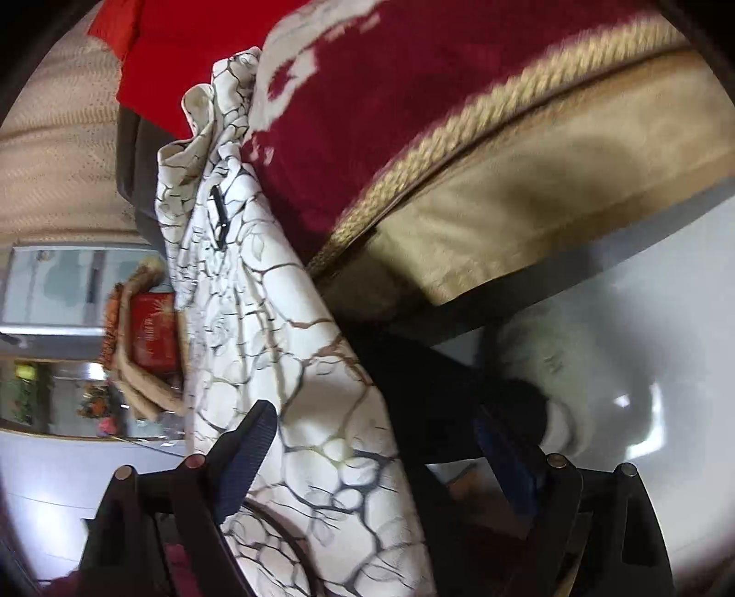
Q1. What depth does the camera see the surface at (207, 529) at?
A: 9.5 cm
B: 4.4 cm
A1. B

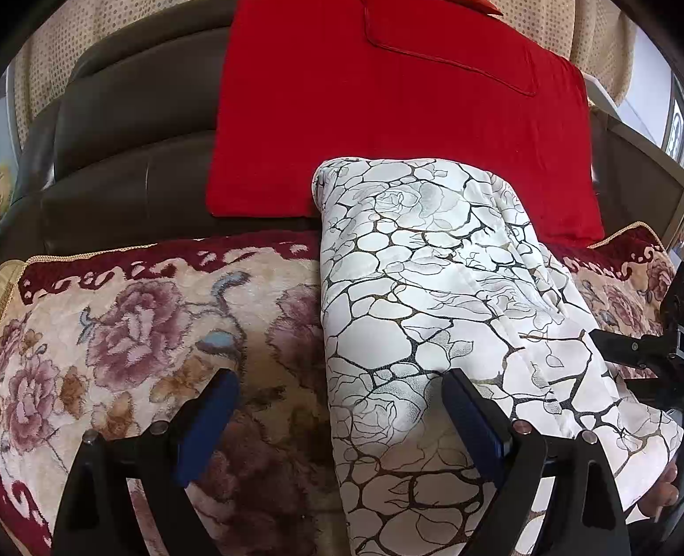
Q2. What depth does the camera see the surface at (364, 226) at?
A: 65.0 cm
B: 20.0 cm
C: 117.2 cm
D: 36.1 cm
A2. B

